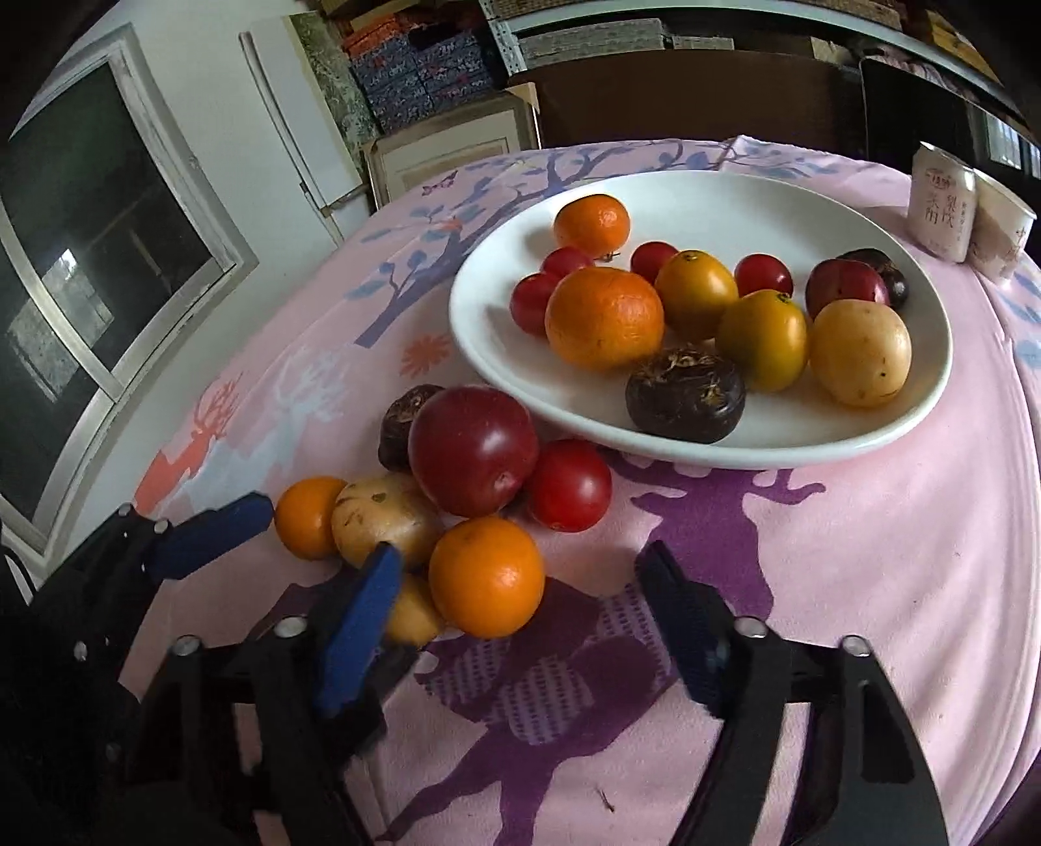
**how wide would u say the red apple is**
Roughly 3.6 cm.

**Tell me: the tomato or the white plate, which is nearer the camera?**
The tomato.

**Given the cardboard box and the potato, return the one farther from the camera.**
The cardboard box.

